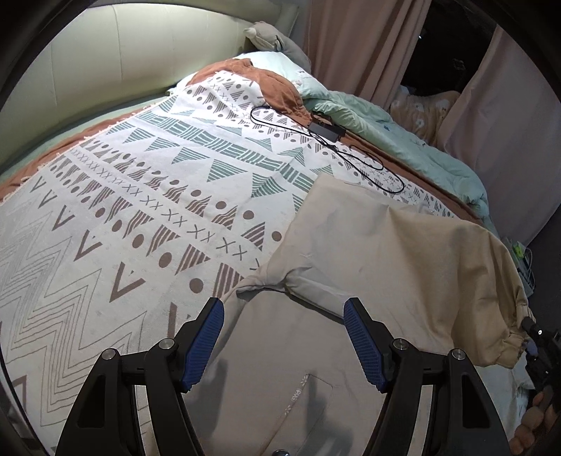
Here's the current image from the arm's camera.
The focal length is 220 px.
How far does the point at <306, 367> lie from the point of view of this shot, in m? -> 0.163 metres, roughly.
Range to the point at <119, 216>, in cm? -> Around 20.7 centimetres.
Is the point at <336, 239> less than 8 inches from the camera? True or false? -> False.
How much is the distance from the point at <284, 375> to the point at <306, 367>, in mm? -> Around 21 millimetres, point to point.
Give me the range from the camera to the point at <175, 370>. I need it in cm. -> About 6.2 centimetres from the camera.
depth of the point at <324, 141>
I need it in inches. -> Its depth is about 21.4 inches.
